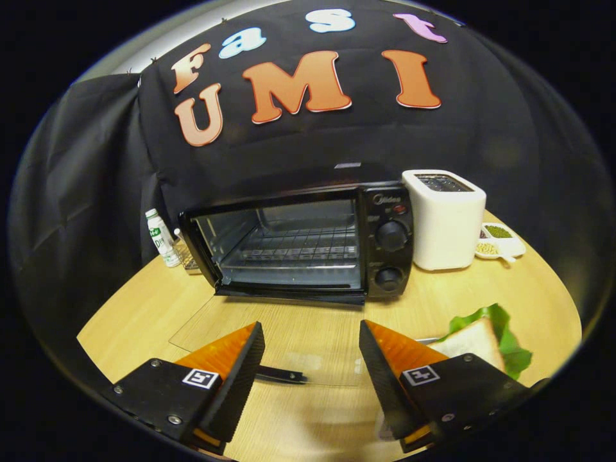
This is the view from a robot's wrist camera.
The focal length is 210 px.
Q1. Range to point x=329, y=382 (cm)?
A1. 18.1

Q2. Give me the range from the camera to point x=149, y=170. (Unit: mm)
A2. 779

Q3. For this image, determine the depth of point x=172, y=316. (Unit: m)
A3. 0.322

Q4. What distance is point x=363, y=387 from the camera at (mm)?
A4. 167

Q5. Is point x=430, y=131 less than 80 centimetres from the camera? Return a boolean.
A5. True

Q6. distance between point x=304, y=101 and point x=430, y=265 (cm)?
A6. 63.7

